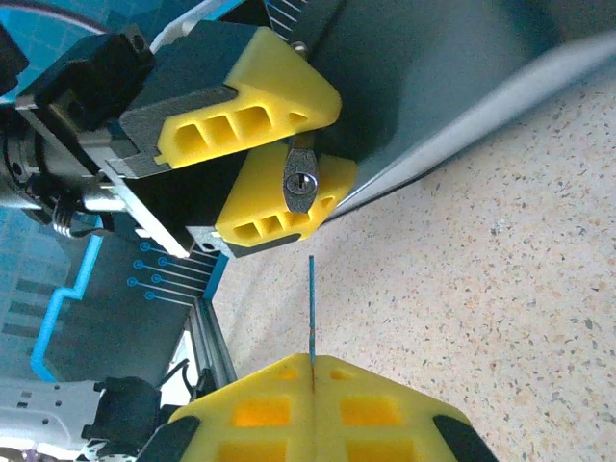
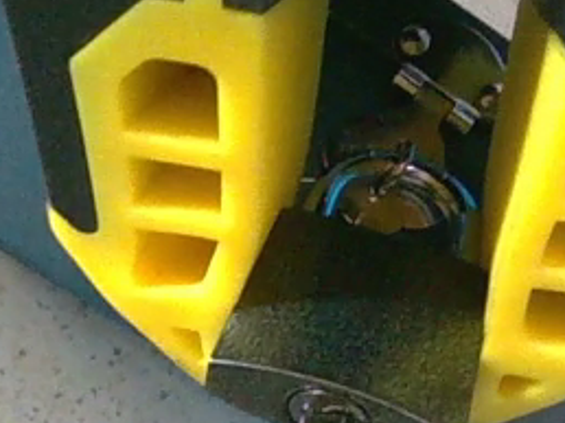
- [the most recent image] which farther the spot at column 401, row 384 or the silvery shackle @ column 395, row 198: silvery shackle @ column 395, row 198
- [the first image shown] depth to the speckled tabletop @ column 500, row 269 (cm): 21.5
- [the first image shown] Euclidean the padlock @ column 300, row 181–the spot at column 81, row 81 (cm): 8.7
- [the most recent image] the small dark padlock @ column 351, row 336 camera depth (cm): 10.2
